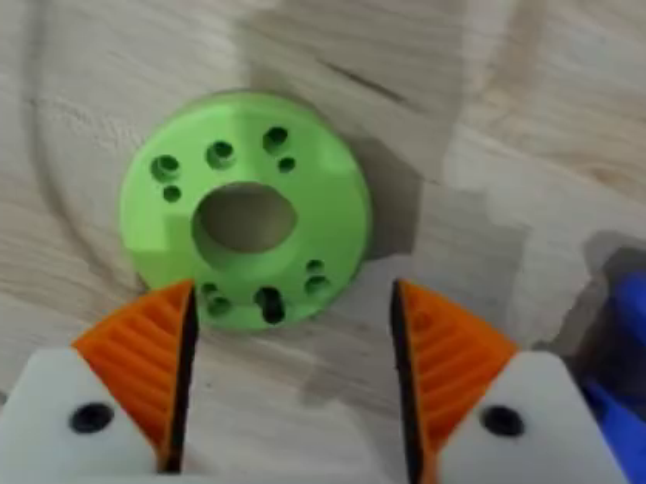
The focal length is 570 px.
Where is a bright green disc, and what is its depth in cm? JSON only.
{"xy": [241, 138], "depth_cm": 17.9}
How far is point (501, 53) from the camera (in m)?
0.185
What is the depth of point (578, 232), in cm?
21.8
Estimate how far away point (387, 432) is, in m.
0.273
